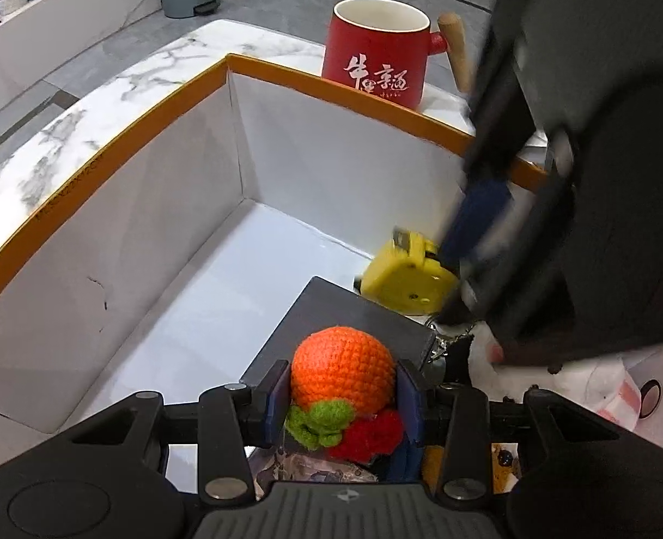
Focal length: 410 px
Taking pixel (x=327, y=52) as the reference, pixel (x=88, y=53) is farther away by 35.8 inches.
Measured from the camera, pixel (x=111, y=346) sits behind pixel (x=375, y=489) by 6.2 inches.
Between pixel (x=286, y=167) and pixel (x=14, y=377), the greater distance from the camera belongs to pixel (x=286, y=167).
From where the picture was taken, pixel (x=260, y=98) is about 8.7 inches away.
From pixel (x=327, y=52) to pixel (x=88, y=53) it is 58.2 inches.
